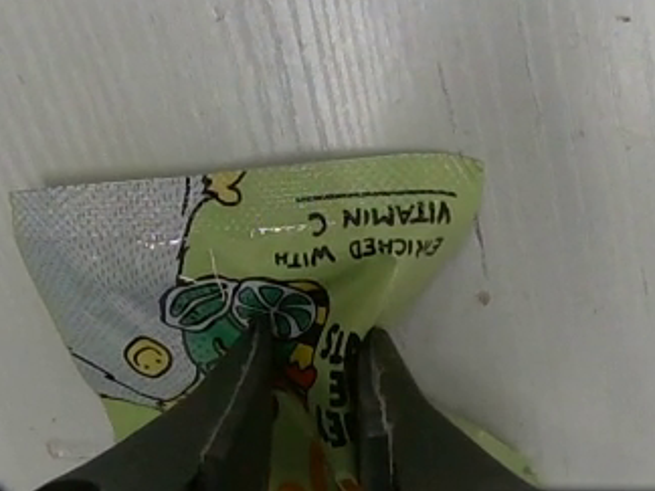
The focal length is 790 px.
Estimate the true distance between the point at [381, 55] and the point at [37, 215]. 71 millimetres.
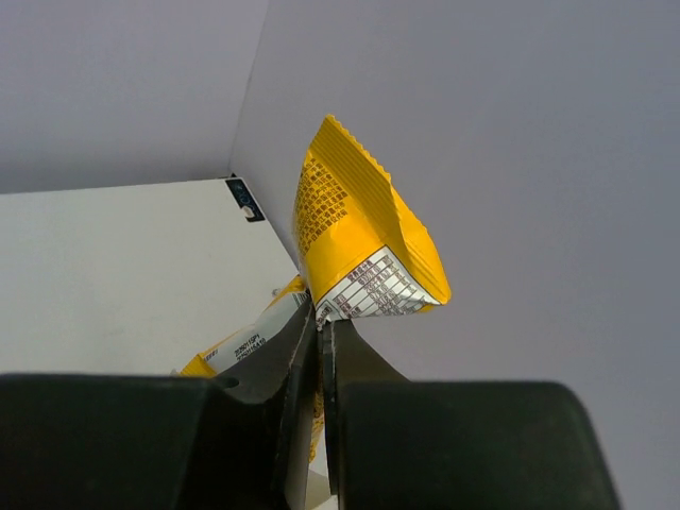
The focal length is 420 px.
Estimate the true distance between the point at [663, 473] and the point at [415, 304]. 364 millimetres.
